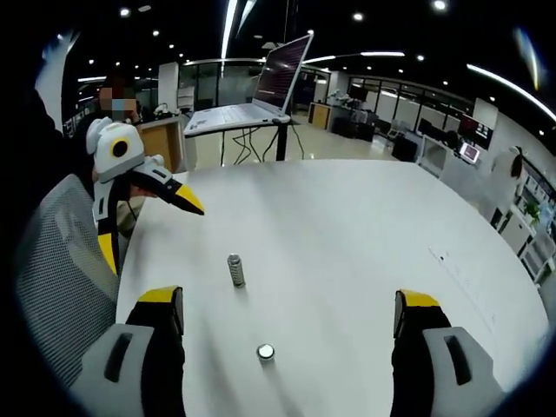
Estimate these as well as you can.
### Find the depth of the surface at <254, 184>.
The surface at <254, 184> sits about 441 millimetres away.

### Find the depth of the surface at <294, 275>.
The surface at <294, 275> sits about 248 millimetres away.

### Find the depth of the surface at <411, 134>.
The surface at <411, 134> sits about 3388 millimetres away.

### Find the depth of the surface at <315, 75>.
The surface at <315, 75> sits about 4778 millimetres away.

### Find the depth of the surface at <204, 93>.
The surface at <204, 93> sits about 4399 millimetres away.

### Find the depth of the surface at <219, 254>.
The surface at <219, 254> sits about 263 millimetres away.

